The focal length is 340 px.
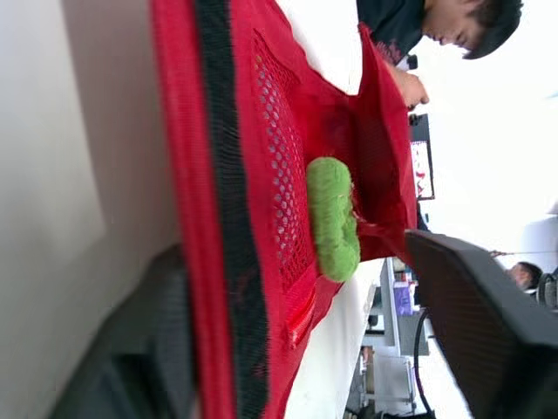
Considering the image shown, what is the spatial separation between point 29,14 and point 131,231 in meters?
0.054

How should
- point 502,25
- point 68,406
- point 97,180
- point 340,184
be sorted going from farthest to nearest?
point 502,25
point 340,184
point 97,180
point 68,406

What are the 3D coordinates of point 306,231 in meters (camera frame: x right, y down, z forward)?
(0.013, 0.010, 0.170)

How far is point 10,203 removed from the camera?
0.067 metres

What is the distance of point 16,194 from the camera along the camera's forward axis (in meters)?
0.068

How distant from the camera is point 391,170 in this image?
23.7cm

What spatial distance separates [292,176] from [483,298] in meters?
0.093

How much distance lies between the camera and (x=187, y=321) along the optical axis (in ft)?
0.243

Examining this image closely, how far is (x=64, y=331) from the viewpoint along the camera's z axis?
76mm

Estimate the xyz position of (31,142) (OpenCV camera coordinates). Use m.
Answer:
(-0.053, -0.015, 0.071)

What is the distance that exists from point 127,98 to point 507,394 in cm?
11.3

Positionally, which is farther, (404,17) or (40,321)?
(404,17)

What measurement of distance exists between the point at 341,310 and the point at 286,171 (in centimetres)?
21.6

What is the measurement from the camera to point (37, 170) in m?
0.072

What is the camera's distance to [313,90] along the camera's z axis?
0.217 metres

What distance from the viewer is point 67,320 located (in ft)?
0.251

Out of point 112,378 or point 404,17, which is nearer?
point 112,378

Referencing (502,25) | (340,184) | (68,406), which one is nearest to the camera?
(68,406)

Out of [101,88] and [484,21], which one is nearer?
[101,88]

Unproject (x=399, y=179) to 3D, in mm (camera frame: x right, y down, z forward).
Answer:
(82, -22, 235)

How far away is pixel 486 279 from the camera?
6.8 centimetres

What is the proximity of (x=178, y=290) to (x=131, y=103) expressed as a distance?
5.6 cm
